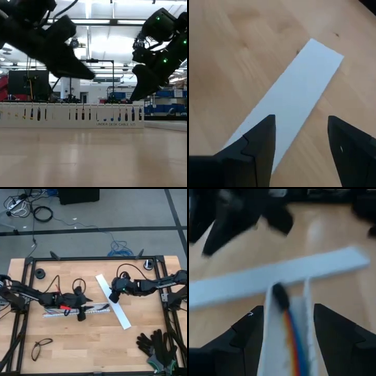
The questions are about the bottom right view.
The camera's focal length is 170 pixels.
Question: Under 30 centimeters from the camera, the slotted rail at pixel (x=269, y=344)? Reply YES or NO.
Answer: YES.

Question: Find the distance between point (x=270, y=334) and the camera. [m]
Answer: Maybe 0.213 meters.

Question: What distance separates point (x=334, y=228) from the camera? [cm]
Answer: Depth: 39.1 centimeters.

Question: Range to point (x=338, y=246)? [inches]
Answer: I'd say 13.6 inches.

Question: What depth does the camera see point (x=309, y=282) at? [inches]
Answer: Its depth is about 10.9 inches.

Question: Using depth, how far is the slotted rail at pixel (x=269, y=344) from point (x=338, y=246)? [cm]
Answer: Roughly 24.1 centimeters.

